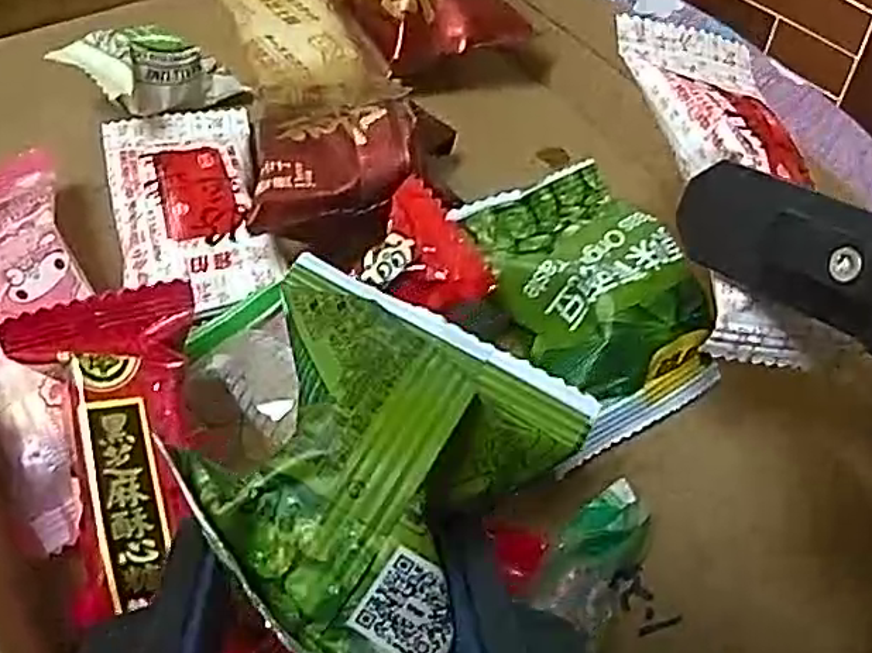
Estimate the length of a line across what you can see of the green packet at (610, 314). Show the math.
Actual size: about 5.9 cm
Opposite edges: (544, 180), (661, 418)
Size in pixels = sqrt((661 - 544)^2 + (418 - 180)^2) = 265 px
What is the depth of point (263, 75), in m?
0.24
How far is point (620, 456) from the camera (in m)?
0.17
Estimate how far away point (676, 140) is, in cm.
15.2
